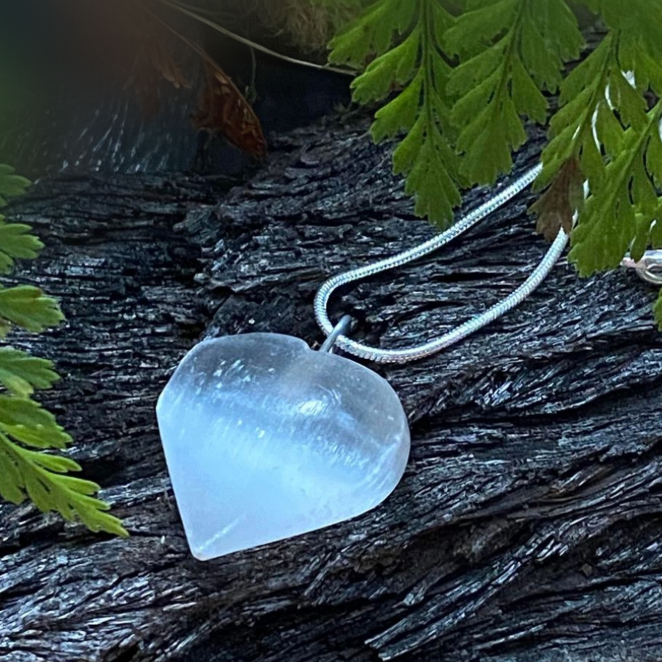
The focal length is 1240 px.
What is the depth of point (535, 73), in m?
0.116
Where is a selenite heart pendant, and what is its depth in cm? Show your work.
Position in the image: (276, 441)
Edges: (165, 451), (407, 429)
Span in pixels = sqrt((407 - 165)**2 + (451 - 429)**2) = 243 px
Actual span ~ 3.0 cm
Distance = focal length * actual span / span in pixels = 1240 * 3.0 / 243 = 15.3 cm
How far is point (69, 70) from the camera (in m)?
0.174
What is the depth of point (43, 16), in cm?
15.2
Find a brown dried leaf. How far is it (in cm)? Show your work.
Position in the image: (228, 110)
Edges: (191, 44), (259, 158)
Span in pixels = sqrt((259 - 191)**2 + (158 - 44)**2) = 133 px
Actual span ~ 1.9 cm
Distance = focal length * actual span / span in pixels = 1240 * 1.9 / 133 = 17.7 cm
